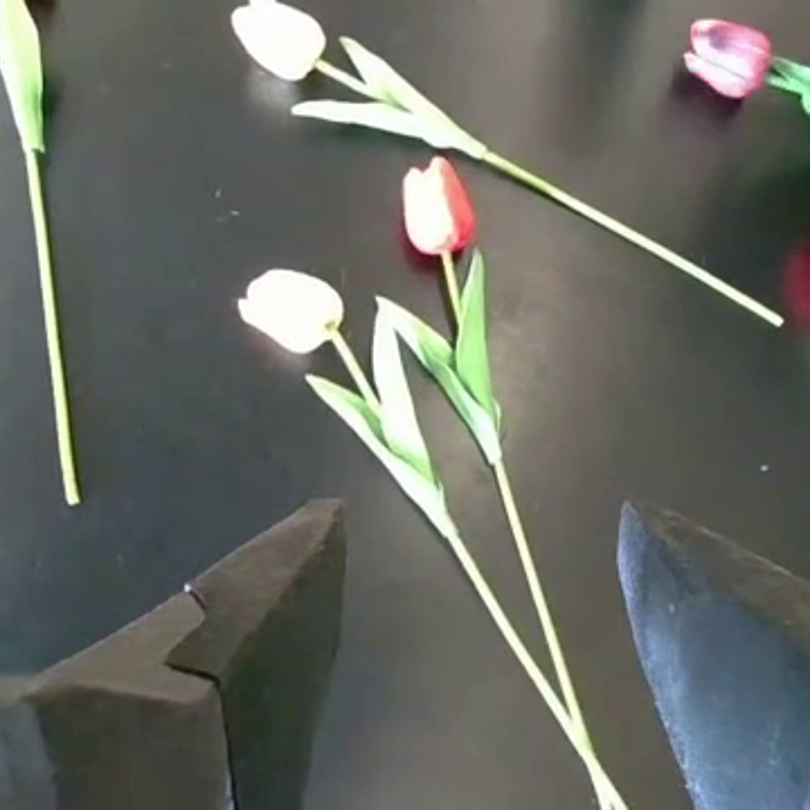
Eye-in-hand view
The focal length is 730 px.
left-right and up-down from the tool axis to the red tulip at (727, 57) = right 16.0 centimetres and up 10.4 centimetres
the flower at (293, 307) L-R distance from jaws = left 7.5 centimetres
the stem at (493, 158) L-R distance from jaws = right 2.6 centimetres
